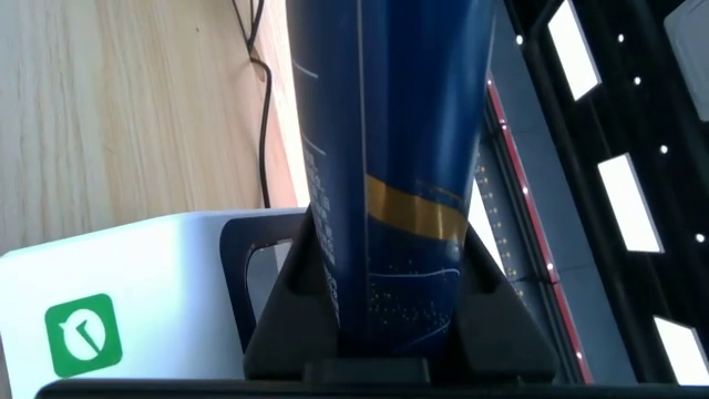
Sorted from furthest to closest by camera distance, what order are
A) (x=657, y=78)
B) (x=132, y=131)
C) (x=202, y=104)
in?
1. (x=657, y=78)
2. (x=202, y=104)
3. (x=132, y=131)

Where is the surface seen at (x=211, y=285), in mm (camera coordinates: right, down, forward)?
(-40, 24, 104)

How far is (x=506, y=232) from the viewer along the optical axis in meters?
1.871

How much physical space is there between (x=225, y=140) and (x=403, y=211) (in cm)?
24.7

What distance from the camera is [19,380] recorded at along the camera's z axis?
98mm

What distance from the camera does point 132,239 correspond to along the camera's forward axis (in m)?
0.102

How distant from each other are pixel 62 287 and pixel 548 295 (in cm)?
207.7

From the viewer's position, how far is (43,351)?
99 millimetres

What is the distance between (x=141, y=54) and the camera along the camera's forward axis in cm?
19.9

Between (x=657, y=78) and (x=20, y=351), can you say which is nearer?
(x=20, y=351)

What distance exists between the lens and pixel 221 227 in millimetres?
112

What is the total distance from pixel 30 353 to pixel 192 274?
47mm

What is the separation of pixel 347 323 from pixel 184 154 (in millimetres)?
183

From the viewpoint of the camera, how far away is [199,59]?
10.58 inches

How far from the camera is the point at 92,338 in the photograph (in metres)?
0.099

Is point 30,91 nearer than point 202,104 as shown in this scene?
Yes

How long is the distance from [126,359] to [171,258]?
30mm

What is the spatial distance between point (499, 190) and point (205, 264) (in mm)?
1985

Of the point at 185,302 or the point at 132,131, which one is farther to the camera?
the point at 132,131

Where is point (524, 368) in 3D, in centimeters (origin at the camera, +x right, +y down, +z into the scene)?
(3.1, 3.0, 6.5)

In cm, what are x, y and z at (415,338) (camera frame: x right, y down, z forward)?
(1.2, 2.7, 7.0)

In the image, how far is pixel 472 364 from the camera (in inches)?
2.58

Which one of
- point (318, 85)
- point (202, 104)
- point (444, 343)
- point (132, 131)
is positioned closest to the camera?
point (318, 85)
